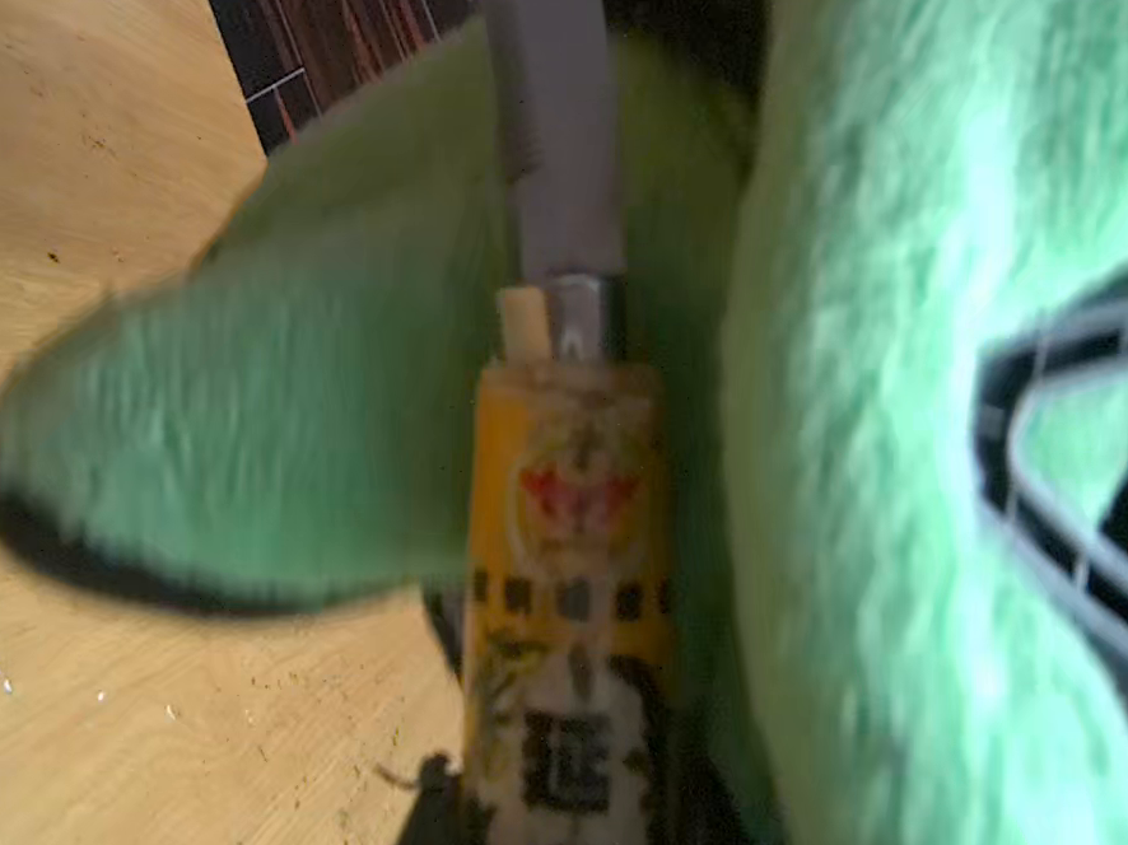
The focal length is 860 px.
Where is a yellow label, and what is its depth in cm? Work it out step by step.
Pixel: (572, 654)
Opposite edges: (468, 724), (670, 721)
Span in pixels = sqrt((670 - 468)^2 + (724 - 721)^2) = 202 px
True span: about 1.6 cm
Distance = focal length * true span / span in pixels = 860 * 1.6 / 202 = 6.8 cm
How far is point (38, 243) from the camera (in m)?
0.365
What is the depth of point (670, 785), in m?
0.068
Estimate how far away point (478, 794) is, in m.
0.068
